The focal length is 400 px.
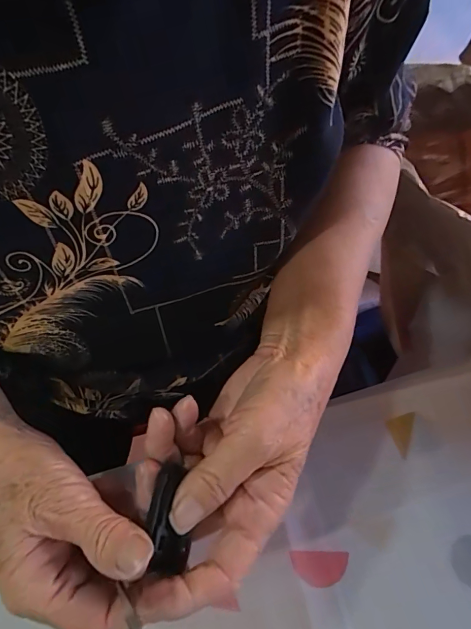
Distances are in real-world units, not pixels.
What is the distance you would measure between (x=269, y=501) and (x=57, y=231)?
0.18m

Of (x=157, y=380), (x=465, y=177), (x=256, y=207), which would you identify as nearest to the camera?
(x=256, y=207)

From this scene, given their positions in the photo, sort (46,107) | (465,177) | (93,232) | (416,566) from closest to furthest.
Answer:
(46,107) < (93,232) < (416,566) < (465,177)

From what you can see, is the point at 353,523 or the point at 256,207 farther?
the point at 353,523

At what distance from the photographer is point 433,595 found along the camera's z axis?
0.26 m

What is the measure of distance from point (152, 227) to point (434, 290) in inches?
11.88

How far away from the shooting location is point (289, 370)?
8.54 inches

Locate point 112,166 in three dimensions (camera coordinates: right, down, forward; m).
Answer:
(-0.059, -0.071, 0.190)

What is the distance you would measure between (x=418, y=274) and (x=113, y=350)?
1.016ft

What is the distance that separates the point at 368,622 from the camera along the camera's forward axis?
0.25m

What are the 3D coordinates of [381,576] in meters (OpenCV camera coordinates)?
(0.097, 0.174, 0.264)

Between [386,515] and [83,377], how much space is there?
0.25 meters

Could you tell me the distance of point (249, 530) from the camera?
193mm

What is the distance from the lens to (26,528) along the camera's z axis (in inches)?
7.35

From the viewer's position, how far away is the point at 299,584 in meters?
0.26

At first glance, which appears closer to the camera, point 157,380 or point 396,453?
point 396,453

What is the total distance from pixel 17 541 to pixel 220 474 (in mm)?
99

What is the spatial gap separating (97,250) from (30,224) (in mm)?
37

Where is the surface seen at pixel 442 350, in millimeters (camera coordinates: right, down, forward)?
(207, 36, 399)

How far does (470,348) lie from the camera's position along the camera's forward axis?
371mm

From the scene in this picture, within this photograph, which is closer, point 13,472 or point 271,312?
point 13,472

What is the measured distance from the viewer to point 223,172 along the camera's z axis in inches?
8.47

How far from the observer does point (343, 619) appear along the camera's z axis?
0.822 ft
